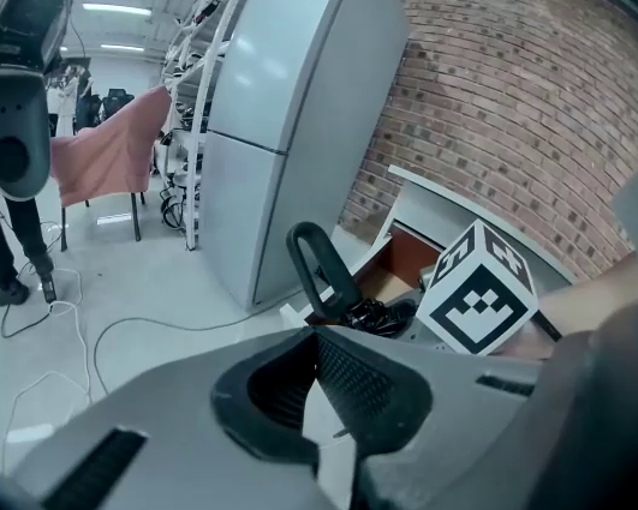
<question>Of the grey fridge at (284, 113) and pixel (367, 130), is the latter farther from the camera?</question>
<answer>Yes</answer>
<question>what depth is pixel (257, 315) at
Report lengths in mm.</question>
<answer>From the viewpoint of this photo, pixel (257, 315) is 779mm away.</answer>
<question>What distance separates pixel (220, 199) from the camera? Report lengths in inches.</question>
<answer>The estimated depth of pixel (220, 199) from the camera is 25.2in.</answer>
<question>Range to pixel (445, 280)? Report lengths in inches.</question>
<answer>In camera coordinates, pixel (445, 280) has a depth of 4.7in.</answer>
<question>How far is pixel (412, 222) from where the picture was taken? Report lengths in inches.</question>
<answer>In this image, the depth of pixel (412, 222) is roughly 12.8in.</answer>
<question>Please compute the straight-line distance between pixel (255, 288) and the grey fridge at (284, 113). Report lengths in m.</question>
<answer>Measured in 3D, the distance from pixel (255, 288) to the grey fridge at (284, 113) is 0.627m.</answer>
